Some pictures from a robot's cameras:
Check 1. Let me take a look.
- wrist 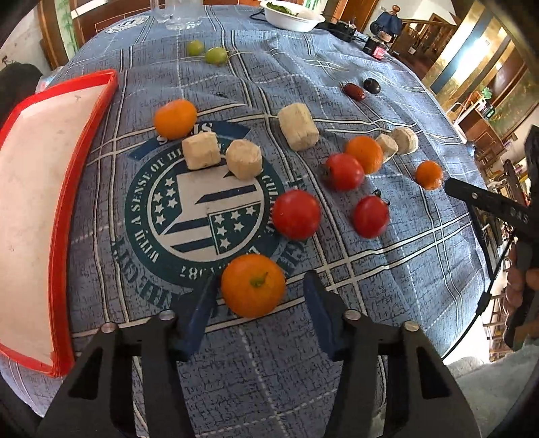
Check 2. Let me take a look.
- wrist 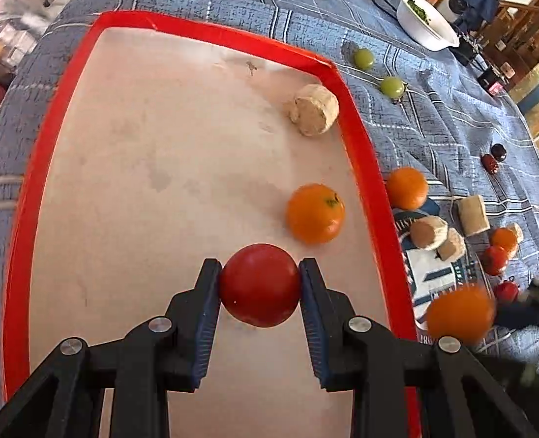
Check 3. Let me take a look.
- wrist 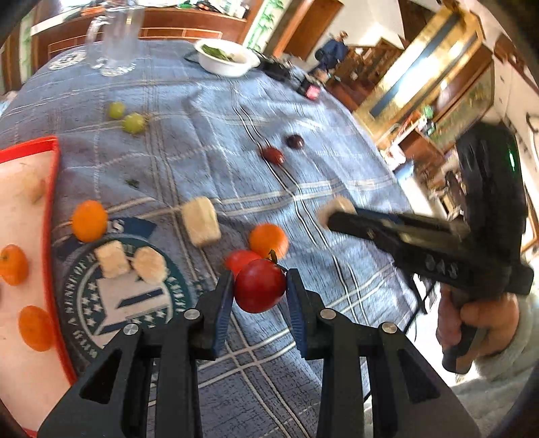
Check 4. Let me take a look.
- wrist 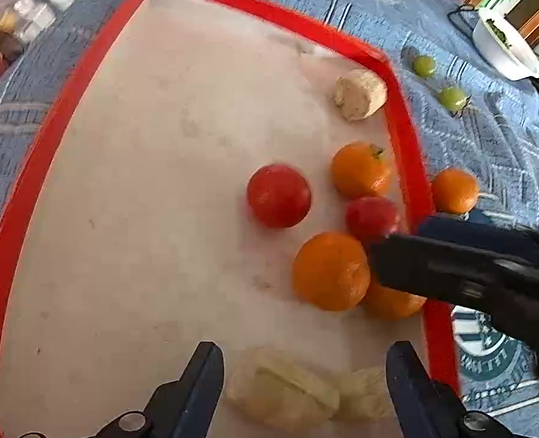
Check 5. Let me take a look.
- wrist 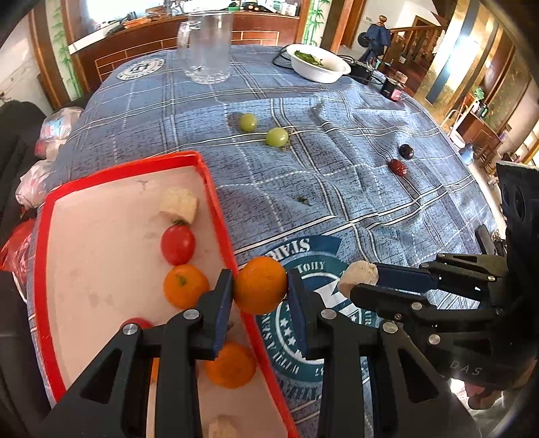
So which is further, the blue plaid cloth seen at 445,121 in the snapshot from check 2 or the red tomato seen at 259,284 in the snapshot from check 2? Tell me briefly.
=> It's the blue plaid cloth.
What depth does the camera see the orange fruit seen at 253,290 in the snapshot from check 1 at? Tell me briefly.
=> Roughly 100 mm from the viewpoint.
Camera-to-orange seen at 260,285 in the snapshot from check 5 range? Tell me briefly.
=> It's 107 mm away.
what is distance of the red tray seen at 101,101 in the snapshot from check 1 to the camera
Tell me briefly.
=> Estimated at 132 mm.
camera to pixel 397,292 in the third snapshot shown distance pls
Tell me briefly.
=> Looks like 252 mm.
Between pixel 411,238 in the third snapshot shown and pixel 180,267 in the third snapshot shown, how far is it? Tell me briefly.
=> Around 173 mm, point to point.
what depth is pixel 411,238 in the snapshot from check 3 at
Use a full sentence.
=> Pixel 411,238 in the snapshot from check 3 sits about 93 mm away.
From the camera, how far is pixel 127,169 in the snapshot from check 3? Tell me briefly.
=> Its depth is about 186 mm.
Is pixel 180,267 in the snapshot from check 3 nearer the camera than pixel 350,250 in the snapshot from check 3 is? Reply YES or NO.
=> YES
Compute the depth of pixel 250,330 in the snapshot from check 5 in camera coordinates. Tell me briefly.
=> Maybe 138 mm.
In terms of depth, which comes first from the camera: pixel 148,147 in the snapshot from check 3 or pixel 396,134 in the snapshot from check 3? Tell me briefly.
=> That's pixel 148,147 in the snapshot from check 3.
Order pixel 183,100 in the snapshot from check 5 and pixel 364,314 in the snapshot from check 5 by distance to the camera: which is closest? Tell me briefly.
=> Should be pixel 364,314 in the snapshot from check 5.
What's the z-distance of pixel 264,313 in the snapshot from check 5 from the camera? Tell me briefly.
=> Maybe 112 mm.
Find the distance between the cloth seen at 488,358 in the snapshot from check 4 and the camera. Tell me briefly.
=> Roughly 204 mm from the viewpoint.
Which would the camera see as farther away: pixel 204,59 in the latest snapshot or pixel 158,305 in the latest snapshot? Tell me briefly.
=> Pixel 204,59 in the latest snapshot.
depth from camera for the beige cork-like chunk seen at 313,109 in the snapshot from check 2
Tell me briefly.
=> Looks like 201 mm.
